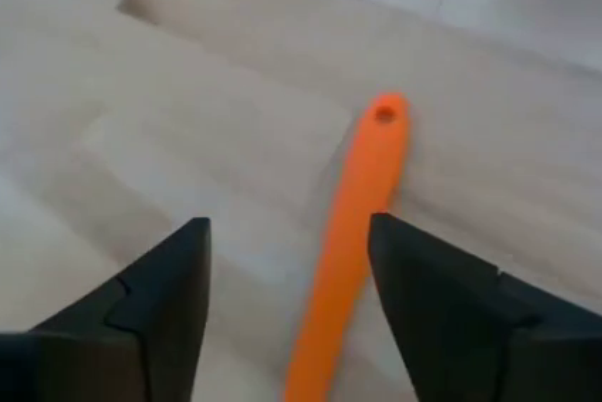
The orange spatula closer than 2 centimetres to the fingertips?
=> no
